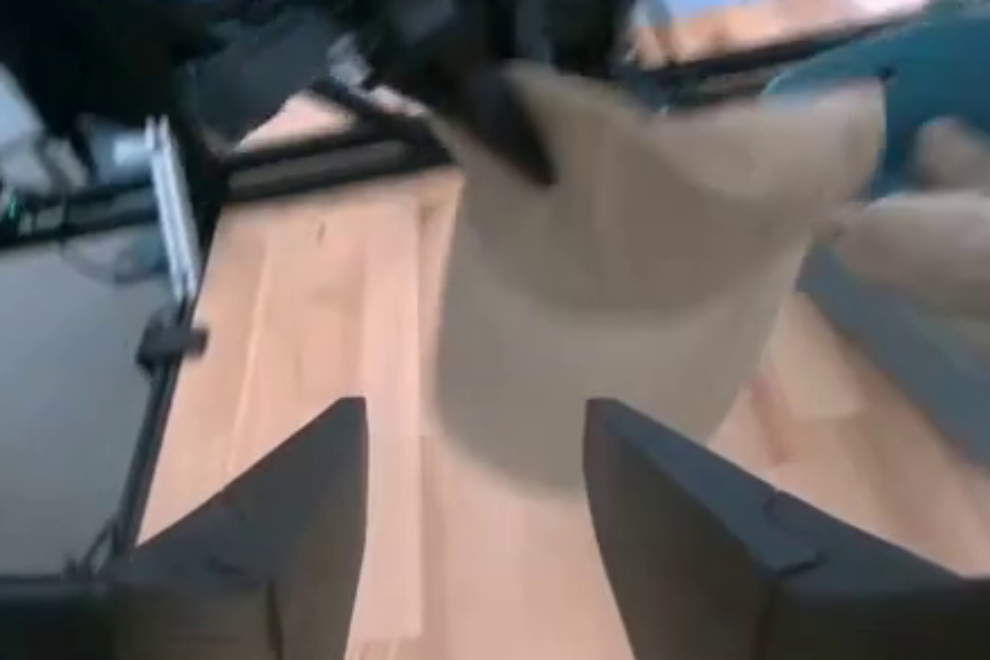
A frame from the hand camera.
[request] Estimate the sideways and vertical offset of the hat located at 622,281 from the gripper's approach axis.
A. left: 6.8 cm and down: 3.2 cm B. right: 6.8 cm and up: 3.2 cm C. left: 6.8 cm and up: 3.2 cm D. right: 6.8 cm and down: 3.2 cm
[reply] D
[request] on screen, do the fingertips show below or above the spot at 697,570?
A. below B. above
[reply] B
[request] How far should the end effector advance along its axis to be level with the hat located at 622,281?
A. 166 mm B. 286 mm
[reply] A
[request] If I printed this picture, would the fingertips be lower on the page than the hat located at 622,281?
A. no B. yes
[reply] B
